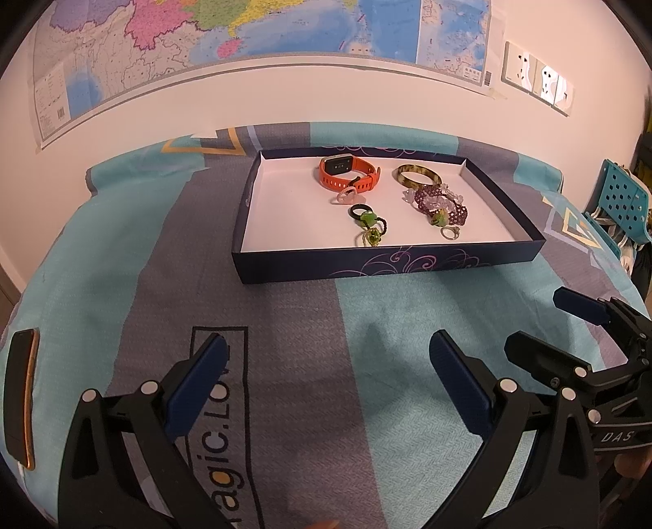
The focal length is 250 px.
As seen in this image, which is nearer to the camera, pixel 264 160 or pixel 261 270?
pixel 261 270

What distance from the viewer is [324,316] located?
0.164 meters

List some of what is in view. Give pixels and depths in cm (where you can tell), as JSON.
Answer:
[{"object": "brown bangle", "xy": [417, 174]}, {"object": "pink ring", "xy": [346, 197]}, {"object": "purple bead bracelet", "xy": [441, 203]}, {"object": "teal chair", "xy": [623, 203]}, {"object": "orange watch", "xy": [346, 173]}, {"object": "dark blue shallow box", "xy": [366, 267], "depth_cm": 18.1}]

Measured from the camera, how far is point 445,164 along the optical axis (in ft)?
1.036

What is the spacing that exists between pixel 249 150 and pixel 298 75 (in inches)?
5.38

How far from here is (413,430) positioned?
11.1cm

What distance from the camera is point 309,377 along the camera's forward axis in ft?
0.442

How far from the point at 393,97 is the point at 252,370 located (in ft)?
1.305

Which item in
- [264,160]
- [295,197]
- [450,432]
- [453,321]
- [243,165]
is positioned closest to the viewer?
[450,432]

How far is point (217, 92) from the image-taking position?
282 millimetres

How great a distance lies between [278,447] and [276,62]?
41.8 cm

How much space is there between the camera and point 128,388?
11.0cm

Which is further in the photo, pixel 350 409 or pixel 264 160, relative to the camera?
pixel 264 160

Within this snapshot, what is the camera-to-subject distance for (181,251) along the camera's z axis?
0.199m

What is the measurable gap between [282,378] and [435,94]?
0.436 m

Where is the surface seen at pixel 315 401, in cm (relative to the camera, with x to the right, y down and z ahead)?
(-0.7, 7.8, 12.5)

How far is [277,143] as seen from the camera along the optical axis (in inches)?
13.27

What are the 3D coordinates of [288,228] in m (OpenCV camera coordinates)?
(-0.035, -0.031, 0.223)
